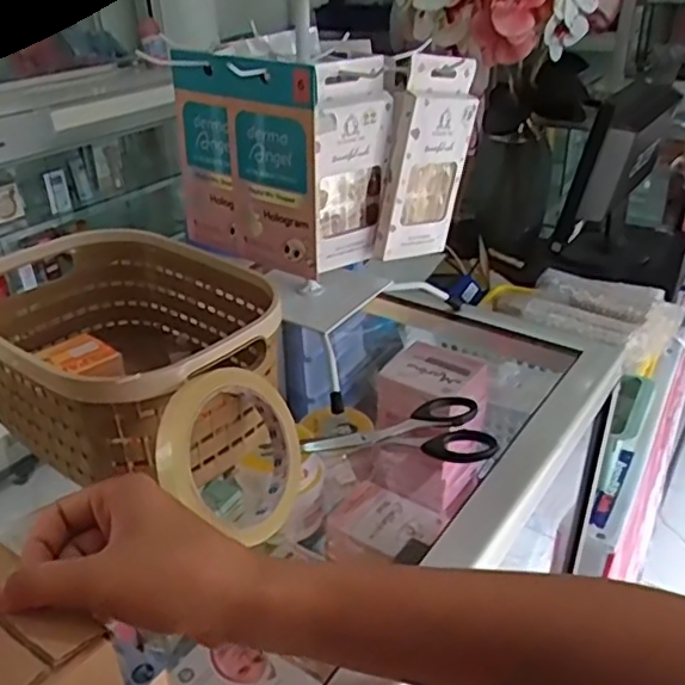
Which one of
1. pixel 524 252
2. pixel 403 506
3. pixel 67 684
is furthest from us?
pixel 524 252

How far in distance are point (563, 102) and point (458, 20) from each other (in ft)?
0.750

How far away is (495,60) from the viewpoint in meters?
1.186

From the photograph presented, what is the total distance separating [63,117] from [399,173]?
157.9 centimetres

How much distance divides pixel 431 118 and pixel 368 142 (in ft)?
0.156

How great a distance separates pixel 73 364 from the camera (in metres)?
0.515

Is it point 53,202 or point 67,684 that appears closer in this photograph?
point 67,684

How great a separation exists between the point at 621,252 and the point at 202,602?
1.038 metres

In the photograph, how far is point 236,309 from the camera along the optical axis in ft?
1.667

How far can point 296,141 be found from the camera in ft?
1.506

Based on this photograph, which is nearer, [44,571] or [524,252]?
[44,571]

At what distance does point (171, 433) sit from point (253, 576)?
0.106 meters

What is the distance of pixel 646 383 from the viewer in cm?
79.5

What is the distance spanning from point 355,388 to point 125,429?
1.589 ft

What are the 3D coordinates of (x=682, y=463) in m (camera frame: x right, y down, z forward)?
(0.902, 0.322, 1.874)

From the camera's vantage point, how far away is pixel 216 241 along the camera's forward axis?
554 millimetres

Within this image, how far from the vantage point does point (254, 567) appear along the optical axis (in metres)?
0.290

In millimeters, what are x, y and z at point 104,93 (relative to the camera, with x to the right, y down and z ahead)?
(-620, -648, 1837)

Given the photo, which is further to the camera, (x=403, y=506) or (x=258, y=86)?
(x=403, y=506)

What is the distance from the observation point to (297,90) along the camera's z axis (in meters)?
0.443

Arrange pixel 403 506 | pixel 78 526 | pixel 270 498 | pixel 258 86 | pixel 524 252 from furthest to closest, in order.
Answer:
pixel 524 252, pixel 403 506, pixel 258 86, pixel 270 498, pixel 78 526

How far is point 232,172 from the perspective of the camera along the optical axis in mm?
507

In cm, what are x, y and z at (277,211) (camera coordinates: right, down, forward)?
(-4.6, -9.2, 49.4)
